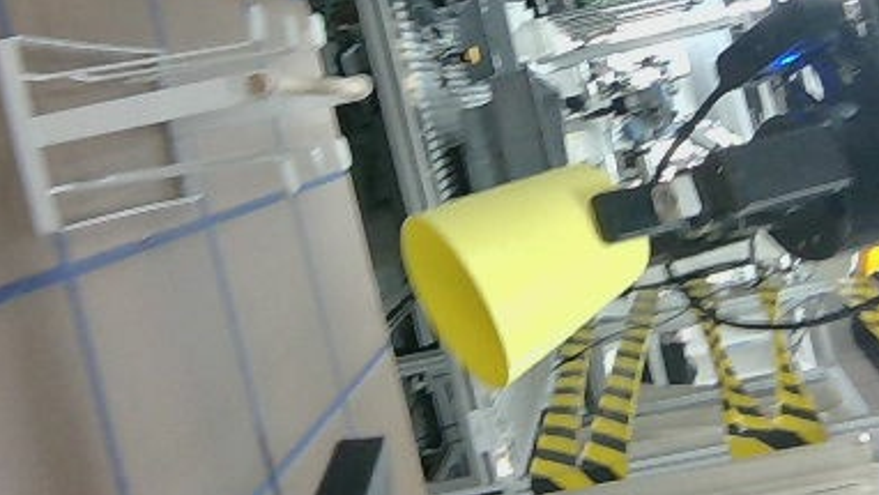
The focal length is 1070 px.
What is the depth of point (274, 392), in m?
1.030
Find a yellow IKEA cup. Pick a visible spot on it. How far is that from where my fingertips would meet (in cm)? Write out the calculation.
Where the fingertips would meet: at (636, 476), depth ≈ 16.0 cm
Yellow IKEA cup: at (509, 263), depth ≈ 43.3 cm
Ahead = object depth − fingertip depth = 43.3 − 16.0 = 27.3 cm
Right of the fingertips ≈ -3.0 cm
Down from the fingertips ≈ 1.1 cm
Distance = √(ahead² + right² + down²) = √(27.3² + (-3.0)² + 1.1²) = 27.5 cm
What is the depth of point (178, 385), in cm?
84.0
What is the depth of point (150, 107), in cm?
68.5
